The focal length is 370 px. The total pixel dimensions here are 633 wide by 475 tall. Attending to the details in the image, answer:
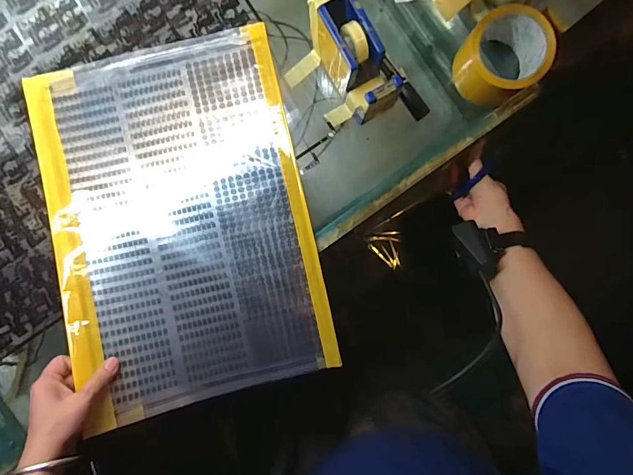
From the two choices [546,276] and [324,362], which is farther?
[324,362]

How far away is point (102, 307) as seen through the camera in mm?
470

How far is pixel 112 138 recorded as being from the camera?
0.494 meters

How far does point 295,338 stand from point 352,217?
17.9 cm

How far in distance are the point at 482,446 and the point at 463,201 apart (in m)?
0.369

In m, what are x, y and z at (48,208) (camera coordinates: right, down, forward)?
(-0.345, -0.036, 0.477)

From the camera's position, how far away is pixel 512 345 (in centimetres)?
41.7

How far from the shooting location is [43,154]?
487 mm

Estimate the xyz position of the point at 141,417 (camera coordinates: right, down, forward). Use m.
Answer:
(-0.217, 0.223, 0.447)

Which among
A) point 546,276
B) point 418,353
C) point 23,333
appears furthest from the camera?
point 418,353

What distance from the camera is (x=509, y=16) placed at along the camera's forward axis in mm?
461

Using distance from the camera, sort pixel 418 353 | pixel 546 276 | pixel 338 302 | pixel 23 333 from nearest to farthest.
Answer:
pixel 546 276, pixel 23 333, pixel 418 353, pixel 338 302

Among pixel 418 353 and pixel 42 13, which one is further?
pixel 418 353

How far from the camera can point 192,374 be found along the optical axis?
482 mm

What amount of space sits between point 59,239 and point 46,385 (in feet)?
0.586

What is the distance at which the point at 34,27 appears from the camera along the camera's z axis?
0.500 m

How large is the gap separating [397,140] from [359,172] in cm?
8.7

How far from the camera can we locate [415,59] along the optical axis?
0.682 m

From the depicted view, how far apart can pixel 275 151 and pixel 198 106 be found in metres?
0.119

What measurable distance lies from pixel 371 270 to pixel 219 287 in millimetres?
908

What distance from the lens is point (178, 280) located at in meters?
0.492

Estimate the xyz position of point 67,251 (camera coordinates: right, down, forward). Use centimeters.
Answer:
(-31.9, 1.9, 47.2)
